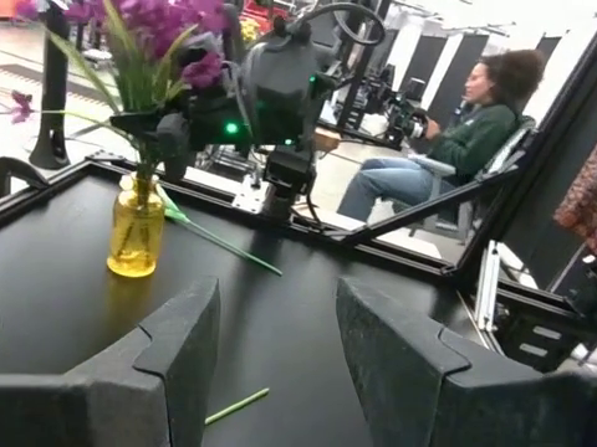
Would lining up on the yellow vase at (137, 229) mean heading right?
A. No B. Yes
A
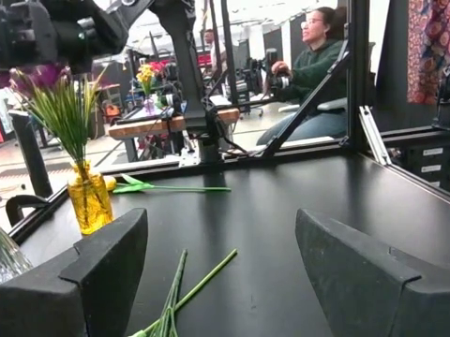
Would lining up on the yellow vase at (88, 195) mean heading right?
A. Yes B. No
B
